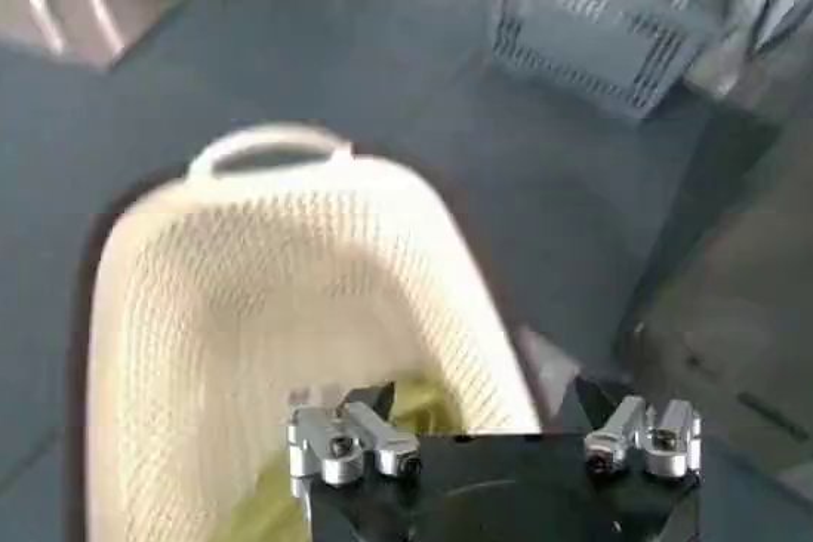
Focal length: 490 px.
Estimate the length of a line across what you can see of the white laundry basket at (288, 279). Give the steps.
Physical span ~ 28.2 cm
Edge pixels: (88, 381), (468, 255)
Apparent span = sqrt((468 - 88)**2 + (381 - 255)**2) = 400 px
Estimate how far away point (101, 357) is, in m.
0.325
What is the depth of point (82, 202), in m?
0.682
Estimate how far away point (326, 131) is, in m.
0.833
